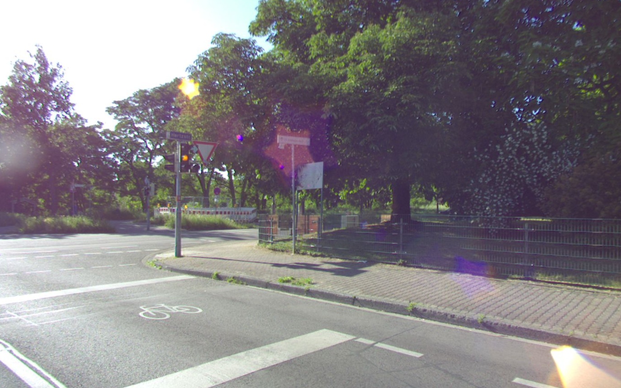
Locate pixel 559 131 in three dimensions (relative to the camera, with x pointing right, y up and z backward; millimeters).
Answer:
(6321, 1556, -11306)

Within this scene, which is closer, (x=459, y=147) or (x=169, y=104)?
(x=459, y=147)

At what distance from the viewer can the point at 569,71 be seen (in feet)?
36.6

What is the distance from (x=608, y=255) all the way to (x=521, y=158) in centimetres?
352

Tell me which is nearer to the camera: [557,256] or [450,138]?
[557,256]

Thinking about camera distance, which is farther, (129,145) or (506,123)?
(129,145)

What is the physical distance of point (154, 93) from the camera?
49.8 m

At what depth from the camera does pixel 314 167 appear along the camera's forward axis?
13659mm

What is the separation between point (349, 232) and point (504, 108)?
5.33m

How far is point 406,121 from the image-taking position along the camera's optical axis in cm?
1279

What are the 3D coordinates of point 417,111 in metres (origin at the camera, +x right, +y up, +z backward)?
(2.70, 2.02, -11.31)

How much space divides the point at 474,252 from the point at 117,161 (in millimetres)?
46139

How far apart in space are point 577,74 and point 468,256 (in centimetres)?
585

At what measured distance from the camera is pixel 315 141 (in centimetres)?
1415

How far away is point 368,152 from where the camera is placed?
1373 cm

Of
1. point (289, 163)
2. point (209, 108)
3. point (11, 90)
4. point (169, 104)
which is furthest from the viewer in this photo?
point (169, 104)

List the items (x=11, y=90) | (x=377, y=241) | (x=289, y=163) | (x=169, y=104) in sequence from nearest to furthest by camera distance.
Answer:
1. (x=377, y=241)
2. (x=289, y=163)
3. (x=11, y=90)
4. (x=169, y=104)

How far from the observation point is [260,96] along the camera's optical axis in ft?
46.6

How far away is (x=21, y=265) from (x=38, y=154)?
117 ft

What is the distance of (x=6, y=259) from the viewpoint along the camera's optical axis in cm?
1111

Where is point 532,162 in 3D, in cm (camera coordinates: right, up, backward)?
(559, 76, -1121)

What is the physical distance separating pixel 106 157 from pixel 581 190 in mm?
48251

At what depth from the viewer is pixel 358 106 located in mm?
12064
